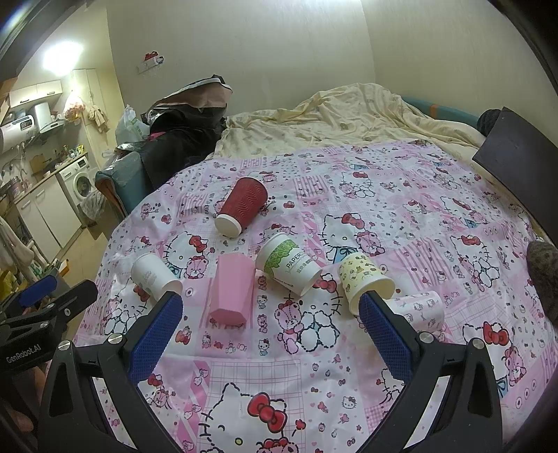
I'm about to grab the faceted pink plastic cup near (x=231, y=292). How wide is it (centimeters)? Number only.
6.0

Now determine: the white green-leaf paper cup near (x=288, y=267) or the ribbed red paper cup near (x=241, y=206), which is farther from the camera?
ribbed red paper cup

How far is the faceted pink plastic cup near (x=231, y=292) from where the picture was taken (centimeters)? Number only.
28.1

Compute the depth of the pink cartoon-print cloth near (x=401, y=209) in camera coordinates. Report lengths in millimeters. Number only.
414

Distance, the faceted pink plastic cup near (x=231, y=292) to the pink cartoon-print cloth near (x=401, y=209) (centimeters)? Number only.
39.3

